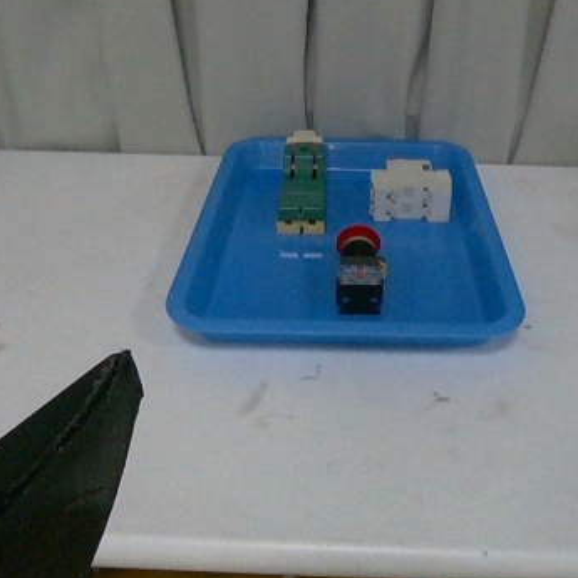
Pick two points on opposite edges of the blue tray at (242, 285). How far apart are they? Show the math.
Actual size ≈ 25.8 cm
Opposite edges: (194, 235), (503, 245)
Size in pixels = √((503 − 194)² + (245 − 235)²) = 309 px
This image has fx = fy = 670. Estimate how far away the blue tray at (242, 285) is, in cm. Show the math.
Depth = focal length × actual size ÷ size in pixels = 670 × 25.8 ÷ 309 = 55.9 cm
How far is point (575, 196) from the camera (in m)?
0.698
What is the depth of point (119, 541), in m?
0.358
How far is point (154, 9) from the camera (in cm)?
65.0
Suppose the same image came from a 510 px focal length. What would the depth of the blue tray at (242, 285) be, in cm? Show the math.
Depth = focal length × actual size ÷ size in pixels = 510 × 25.8 ÷ 309 = 42.6 cm
